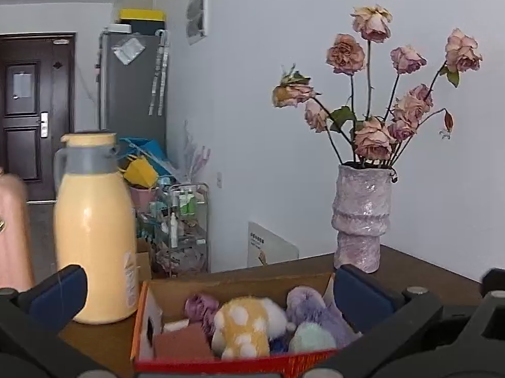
Does the width of the yellow thermos jug @ column 94, row 224 exceed 6.3 cm? Return a boolean.
true

Which is nearest the camera out of the pink block @ column 180, row 343 and the open cardboard box @ column 162, row 307?
the pink block

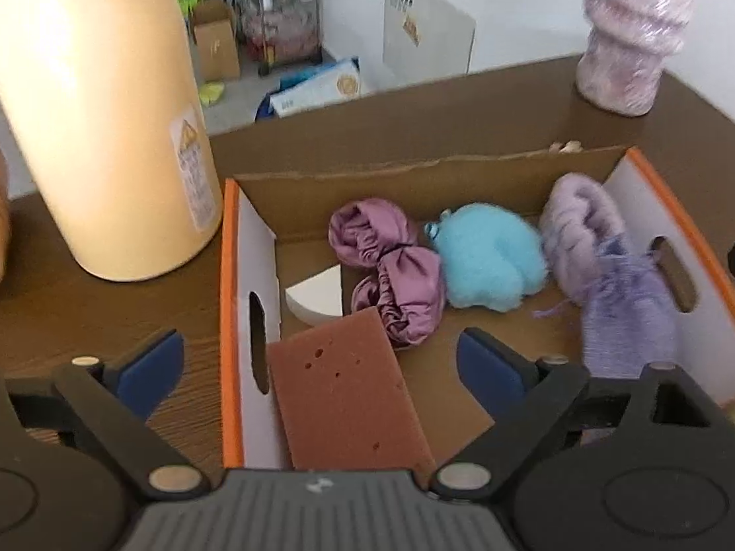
Which is nearest the camera out of the brown sponge @ column 346, row 399 and the purple scrunchie @ column 385, row 267?
the brown sponge

